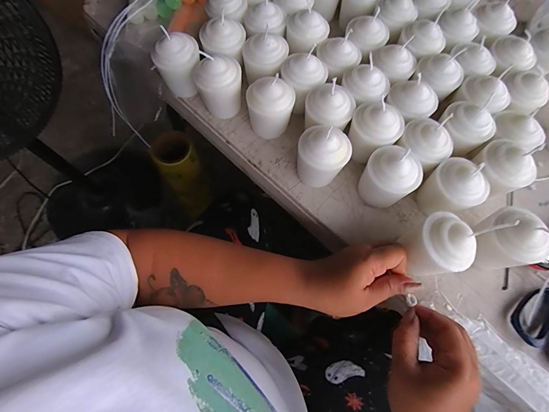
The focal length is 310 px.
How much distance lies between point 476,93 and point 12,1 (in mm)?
736

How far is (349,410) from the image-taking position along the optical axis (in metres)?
0.406

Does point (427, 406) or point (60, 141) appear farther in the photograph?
point (60, 141)

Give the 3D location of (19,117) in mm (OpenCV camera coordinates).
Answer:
(-503, -174, 592)

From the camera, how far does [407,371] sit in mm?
271

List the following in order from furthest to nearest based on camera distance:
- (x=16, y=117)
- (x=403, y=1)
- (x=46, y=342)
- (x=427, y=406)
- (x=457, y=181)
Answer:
(x=16, y=117) > (x=403, y=1) > (x=457, y=181) > (x=427, y=406) > (x=46, y=342)

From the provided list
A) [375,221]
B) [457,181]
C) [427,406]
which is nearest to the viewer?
[427,406]

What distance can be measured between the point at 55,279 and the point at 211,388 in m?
0.143

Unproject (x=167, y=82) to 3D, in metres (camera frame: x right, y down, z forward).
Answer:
(-0.140, -0.162, 0.395)

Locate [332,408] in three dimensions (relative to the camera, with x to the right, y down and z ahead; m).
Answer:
(0.075, 0.260, 0.404)

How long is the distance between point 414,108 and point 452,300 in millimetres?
220

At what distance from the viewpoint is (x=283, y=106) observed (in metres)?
0.352

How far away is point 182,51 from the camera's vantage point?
0.363 meters

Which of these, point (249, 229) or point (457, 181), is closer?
point (457, 181)

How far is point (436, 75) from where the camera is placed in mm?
379

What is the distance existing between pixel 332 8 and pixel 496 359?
50.2cm

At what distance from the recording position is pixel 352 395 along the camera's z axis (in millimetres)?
419

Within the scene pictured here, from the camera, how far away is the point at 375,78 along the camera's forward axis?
36.4 centimetres

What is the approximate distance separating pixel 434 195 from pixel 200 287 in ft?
0.918

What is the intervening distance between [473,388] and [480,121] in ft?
0.878

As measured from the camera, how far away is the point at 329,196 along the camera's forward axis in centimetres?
37.9

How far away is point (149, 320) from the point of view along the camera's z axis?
235 millimetres

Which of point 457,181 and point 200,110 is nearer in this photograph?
point 457,181
